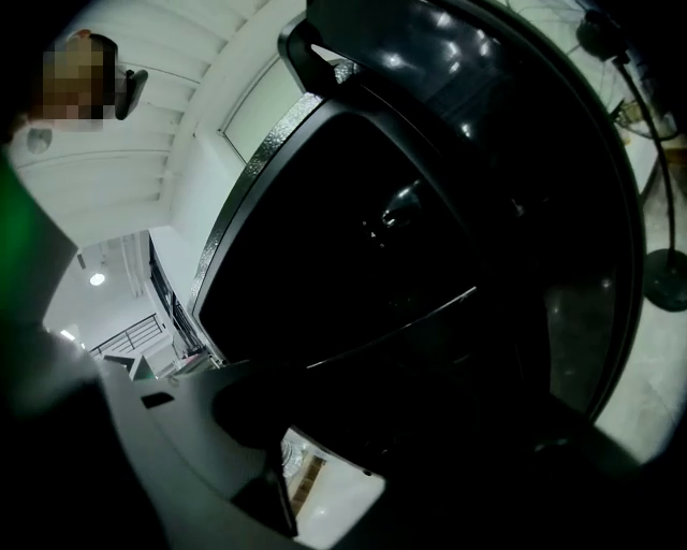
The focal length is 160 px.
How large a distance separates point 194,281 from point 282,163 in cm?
18.7

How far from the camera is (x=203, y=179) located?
0.969m

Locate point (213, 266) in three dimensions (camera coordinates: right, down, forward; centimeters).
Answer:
(-13.4, -0.3, 14.2)

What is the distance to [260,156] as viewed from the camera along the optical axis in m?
0.093

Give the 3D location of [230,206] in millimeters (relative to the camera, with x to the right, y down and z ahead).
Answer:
(-92, -52, 113)

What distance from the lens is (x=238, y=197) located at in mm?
108

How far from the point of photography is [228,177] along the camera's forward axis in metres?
0.864

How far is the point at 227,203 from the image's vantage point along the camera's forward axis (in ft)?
0.371

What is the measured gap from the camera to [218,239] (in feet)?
0.416

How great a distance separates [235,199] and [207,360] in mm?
1911

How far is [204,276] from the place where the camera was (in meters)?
0.153

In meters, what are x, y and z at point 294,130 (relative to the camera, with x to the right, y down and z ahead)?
(-0.030, -0.089, 0.082)

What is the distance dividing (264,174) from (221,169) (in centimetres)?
126.8

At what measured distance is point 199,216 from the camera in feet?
3.613

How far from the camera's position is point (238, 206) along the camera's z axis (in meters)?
0.110
